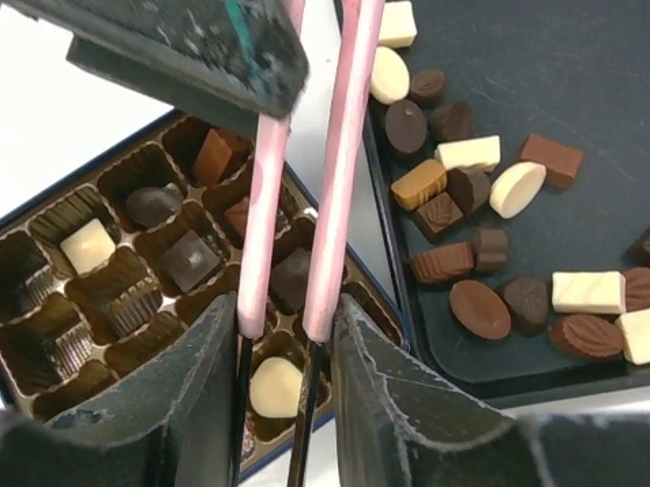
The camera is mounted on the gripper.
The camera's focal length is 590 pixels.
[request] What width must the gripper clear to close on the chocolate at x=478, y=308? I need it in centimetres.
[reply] 2.5
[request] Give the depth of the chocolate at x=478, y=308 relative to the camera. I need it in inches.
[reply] 12.6
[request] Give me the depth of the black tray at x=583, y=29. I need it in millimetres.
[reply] 385
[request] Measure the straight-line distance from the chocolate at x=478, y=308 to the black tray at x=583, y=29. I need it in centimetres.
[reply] 20.8
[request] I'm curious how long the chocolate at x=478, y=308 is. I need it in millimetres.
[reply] 38
